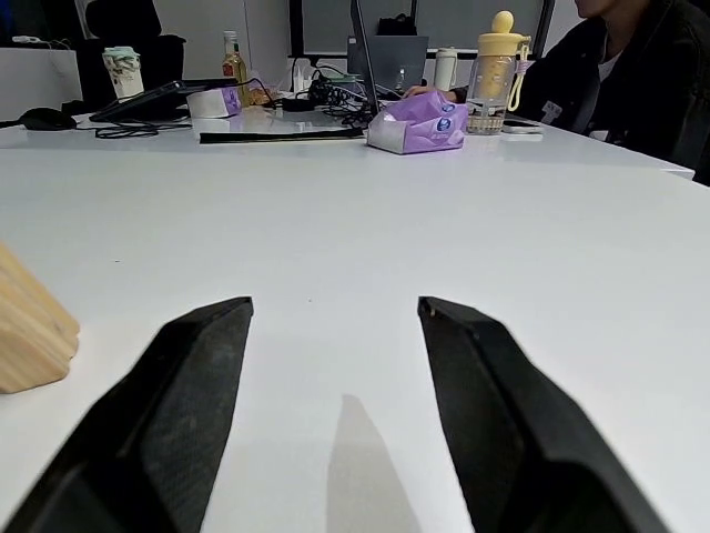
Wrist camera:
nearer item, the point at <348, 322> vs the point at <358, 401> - The point at <358, 401>
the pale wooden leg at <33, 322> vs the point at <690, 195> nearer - The pale wooden leg at <33, 322>
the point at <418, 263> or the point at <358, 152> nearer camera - The point at <418, 263>
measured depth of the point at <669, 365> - 140 mm
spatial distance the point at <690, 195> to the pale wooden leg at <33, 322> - 525 mm
